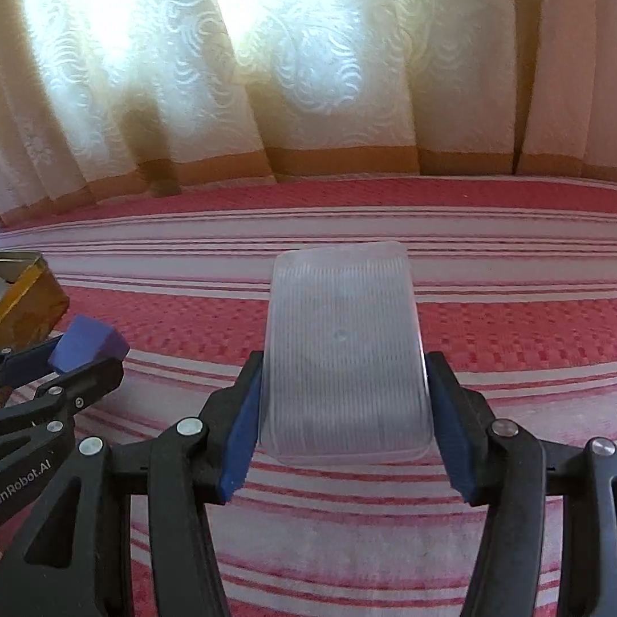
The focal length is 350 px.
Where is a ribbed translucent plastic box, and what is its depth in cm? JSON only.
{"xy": [344, 355], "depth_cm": 10.7}
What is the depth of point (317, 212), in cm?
29.9
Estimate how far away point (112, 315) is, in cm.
21.8
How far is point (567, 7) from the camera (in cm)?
19.6
